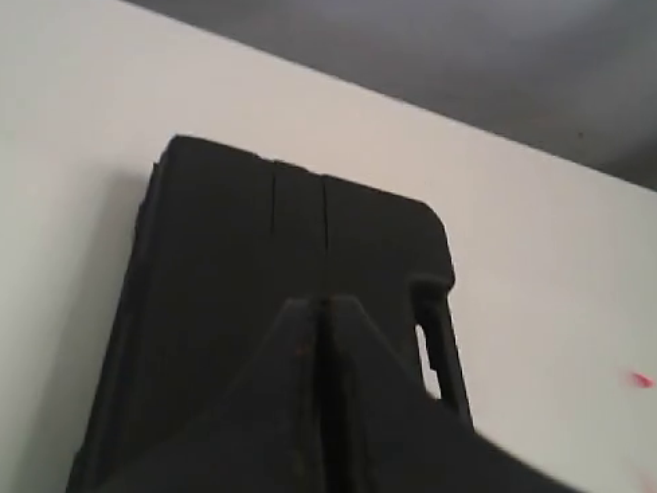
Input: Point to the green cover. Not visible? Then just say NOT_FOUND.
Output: NOT_FOUND
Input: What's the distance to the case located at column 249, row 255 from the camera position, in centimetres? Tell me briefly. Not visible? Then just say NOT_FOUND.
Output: About 38.5 cm.
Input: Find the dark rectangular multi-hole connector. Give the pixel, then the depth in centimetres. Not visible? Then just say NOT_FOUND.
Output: NOT_FOUND
